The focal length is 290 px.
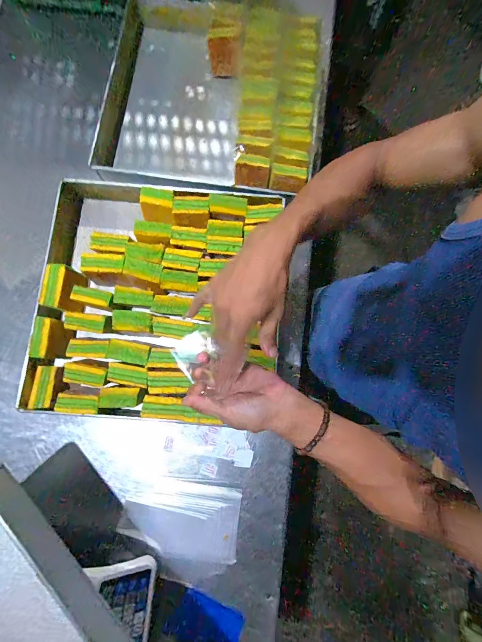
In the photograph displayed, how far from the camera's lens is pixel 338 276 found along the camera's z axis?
389mm

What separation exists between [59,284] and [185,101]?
1.625 feet

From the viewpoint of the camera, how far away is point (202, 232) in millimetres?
548

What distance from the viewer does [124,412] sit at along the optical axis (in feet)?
1.625

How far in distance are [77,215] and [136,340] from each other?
0.291 metres

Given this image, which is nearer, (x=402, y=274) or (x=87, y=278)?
(x=402, y=274)

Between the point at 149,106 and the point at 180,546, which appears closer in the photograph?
the point at 180,546

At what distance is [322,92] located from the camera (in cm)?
53.3

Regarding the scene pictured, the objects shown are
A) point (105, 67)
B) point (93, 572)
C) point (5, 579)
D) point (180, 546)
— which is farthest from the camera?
point (105, 67)

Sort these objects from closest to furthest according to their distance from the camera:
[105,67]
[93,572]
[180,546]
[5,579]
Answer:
[5,579] → [93,572] → [180,546] → [105,67]

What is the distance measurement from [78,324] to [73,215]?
248 millimetres

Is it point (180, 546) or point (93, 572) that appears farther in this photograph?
point (180, 546)

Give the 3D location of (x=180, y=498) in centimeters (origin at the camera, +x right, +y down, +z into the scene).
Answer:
(-11.0, 32.2, 53.2)

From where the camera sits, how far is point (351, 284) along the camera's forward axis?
0.388 meters

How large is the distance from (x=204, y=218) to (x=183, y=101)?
32.4 cm

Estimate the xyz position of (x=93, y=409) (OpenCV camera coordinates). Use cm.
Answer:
(-24.9, 15.0, 49.3)

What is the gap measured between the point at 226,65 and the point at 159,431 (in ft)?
2.622

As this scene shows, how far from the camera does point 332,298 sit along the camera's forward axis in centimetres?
40.1

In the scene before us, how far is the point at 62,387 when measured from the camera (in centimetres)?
50.3

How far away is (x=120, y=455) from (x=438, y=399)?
528 mm

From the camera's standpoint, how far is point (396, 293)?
0.374m

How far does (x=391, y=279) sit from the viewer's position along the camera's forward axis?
367mm

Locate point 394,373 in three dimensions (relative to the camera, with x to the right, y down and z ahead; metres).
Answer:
(0.207, 0.071, 0.390)
